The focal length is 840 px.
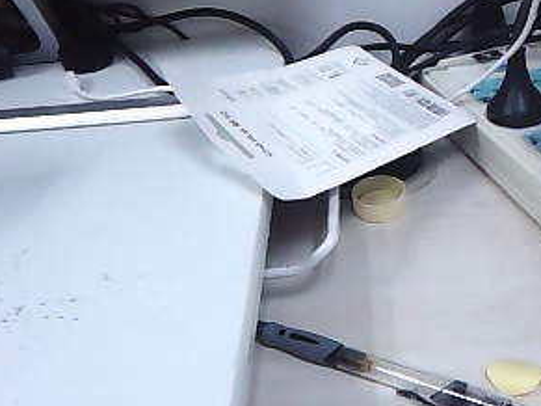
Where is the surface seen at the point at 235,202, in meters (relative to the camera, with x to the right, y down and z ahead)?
(-0.017, -0.001, 0.416)

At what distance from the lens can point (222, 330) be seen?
328 mm

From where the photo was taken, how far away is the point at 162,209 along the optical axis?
418 millimetres

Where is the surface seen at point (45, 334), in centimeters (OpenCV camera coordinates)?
(-8.9, 5.2, 34.1)

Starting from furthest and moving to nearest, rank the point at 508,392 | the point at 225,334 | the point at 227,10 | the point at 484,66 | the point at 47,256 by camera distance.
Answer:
the point at 227,10, the point at 484,66, the point at 47,256, the point at 508,392, the point at 225,334

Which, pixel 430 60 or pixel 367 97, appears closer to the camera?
pixel 367 97

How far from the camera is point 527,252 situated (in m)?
0.448

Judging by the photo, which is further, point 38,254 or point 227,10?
point 227,10

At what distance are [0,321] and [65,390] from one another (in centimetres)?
6.0

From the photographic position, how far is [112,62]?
62.4cm

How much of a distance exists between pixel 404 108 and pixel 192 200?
0.147 meters

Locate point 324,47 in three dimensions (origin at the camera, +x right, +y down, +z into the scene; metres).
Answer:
(0.040, -0.116, 0.626)

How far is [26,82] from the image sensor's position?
611 mm

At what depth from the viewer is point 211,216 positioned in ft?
1.332

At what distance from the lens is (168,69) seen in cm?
58.9

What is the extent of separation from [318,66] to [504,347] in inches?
8.66

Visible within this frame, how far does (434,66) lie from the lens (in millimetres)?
595

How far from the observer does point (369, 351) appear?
0.395 metres

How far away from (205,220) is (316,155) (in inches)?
2.97

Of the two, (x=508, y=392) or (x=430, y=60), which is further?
(x=430, y=60)

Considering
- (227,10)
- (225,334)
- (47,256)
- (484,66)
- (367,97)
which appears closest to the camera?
(225,334)

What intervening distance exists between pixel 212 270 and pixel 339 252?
0.122 metres

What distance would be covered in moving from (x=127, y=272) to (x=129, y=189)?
81 millimetres
